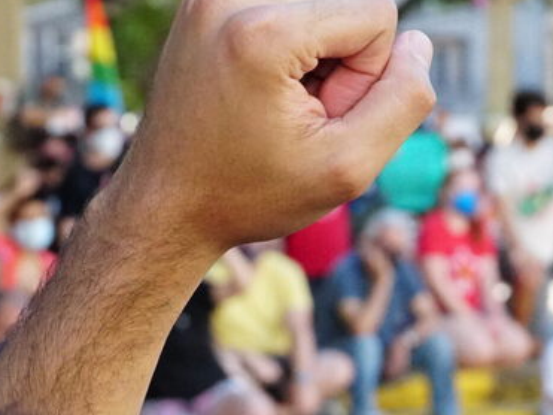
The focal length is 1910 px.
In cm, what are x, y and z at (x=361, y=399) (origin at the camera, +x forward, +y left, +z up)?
(962, -43, -96)

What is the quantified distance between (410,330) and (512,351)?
1.10 m

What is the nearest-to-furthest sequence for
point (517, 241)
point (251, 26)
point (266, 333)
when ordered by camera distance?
point (251, 26) < point (266, 333) < point (517, 241)

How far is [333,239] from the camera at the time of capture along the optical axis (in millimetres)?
10763

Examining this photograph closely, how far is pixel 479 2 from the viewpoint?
1627 cm

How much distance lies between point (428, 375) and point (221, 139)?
349 inches

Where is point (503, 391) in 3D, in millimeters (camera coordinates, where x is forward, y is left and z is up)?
(10890, -1295, -1054)

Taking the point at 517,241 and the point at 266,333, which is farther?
the point at 517,241

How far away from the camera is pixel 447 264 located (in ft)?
34.3

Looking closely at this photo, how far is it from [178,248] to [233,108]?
0.40 ft

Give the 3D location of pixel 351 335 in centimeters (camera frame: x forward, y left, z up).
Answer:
(968, -37, -64)

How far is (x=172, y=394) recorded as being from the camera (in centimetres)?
865

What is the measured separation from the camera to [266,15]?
3.99ft

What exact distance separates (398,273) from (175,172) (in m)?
8.81

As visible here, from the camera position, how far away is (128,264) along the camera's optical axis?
1309 millimetres

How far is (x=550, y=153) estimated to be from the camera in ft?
36.8

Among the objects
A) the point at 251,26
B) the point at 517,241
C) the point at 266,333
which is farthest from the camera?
the point at 517,241

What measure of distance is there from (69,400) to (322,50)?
12.0 inches

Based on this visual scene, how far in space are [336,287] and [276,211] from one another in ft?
27.9

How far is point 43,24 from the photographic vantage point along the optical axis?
43144 millimetres

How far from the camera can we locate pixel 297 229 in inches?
53.1

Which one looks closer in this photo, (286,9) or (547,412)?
(286,9)
